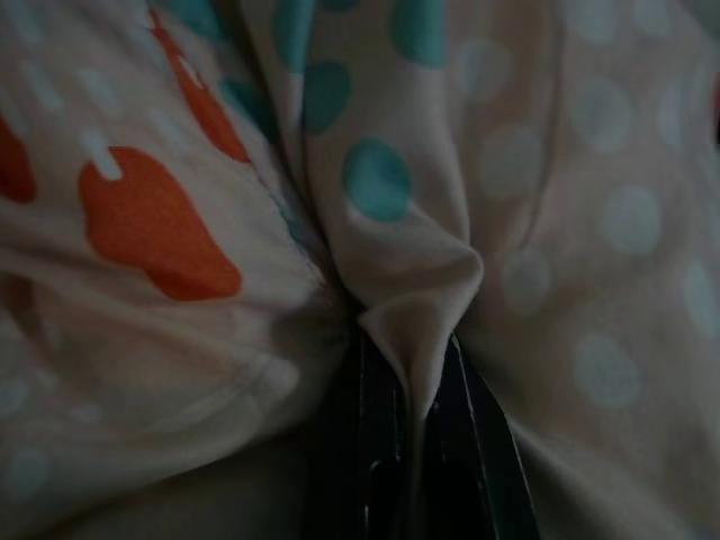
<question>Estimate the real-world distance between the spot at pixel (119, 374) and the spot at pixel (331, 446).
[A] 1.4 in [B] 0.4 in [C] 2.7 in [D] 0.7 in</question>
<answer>[A]</answer>
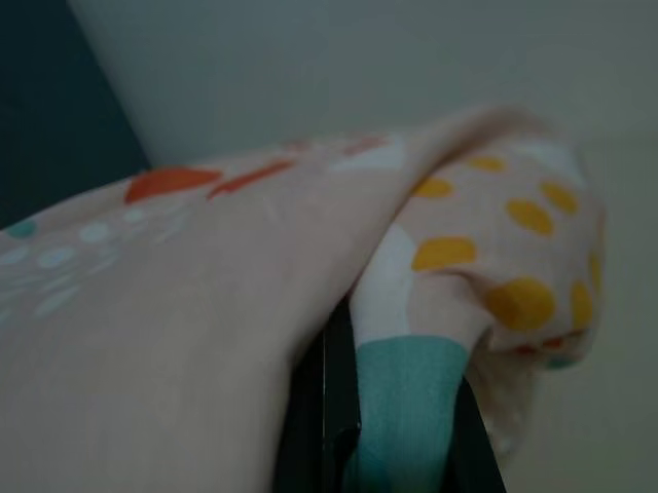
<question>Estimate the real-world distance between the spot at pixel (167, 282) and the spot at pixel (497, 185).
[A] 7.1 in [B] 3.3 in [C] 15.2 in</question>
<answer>[B]</answer>
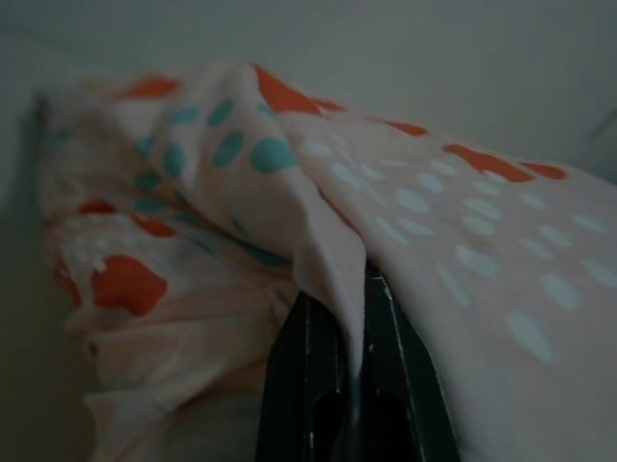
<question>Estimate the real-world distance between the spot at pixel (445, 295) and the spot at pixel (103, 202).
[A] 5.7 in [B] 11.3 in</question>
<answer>[A]</answer>
